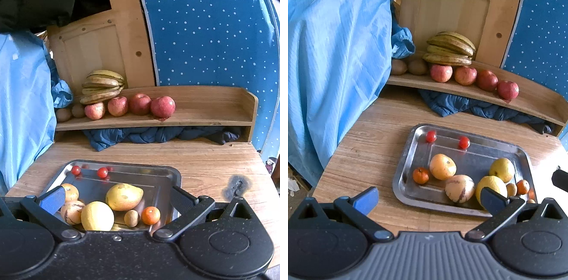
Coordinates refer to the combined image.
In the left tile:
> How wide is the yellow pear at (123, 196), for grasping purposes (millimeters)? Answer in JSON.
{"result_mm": 60}
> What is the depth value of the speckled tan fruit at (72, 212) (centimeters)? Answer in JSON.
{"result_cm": 27}
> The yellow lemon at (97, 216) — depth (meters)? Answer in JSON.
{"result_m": 0.24}
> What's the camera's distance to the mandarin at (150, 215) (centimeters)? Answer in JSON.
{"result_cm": 25}
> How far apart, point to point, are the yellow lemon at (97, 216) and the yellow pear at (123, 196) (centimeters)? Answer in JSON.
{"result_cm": 6}
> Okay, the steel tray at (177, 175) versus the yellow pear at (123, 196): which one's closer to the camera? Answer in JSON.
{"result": "yellow pear"}
